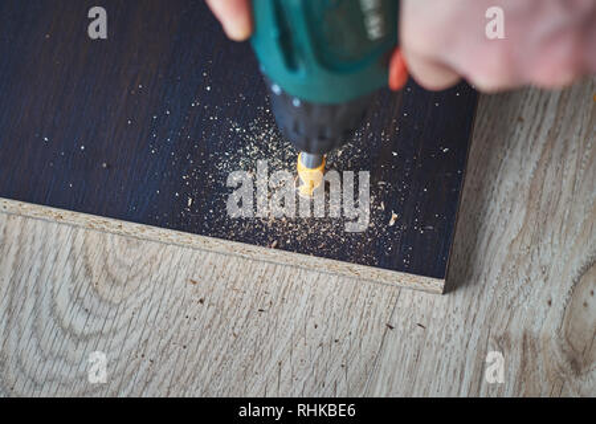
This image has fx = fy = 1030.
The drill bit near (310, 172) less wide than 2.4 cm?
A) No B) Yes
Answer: B
